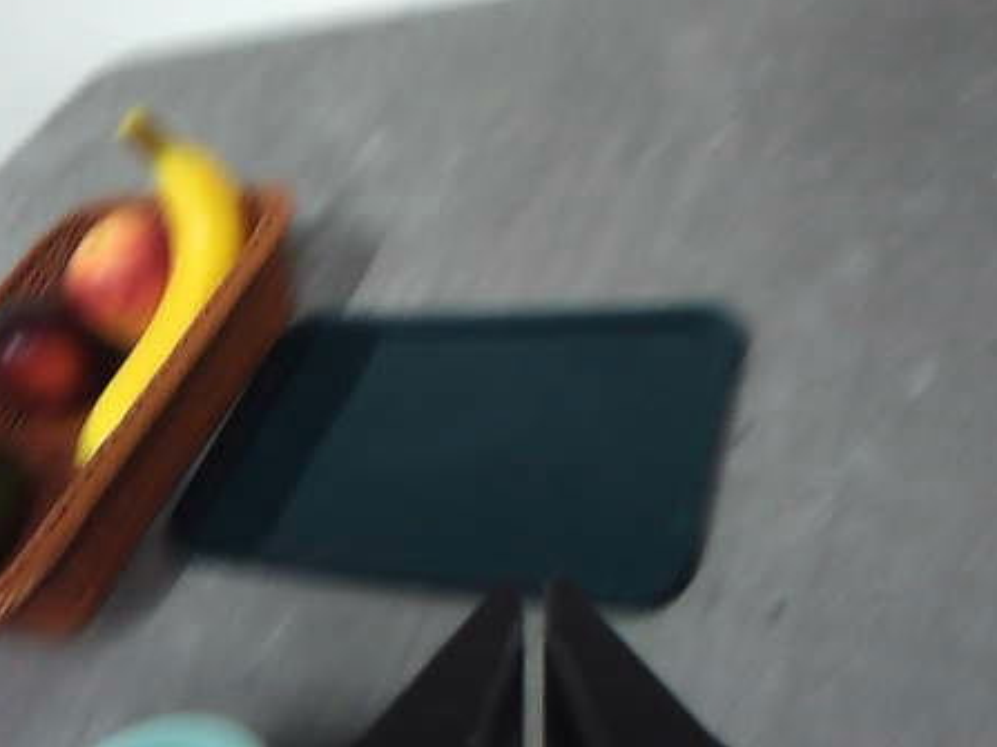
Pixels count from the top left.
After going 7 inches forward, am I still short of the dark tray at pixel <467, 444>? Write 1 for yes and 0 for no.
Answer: 1
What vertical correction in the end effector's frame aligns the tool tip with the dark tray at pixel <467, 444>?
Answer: 5.0 inches down
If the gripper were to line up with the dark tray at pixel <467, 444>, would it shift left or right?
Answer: left
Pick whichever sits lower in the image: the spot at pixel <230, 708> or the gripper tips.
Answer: the spot at pixel <230, 708>
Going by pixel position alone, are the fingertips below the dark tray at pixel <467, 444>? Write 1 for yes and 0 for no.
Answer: 1
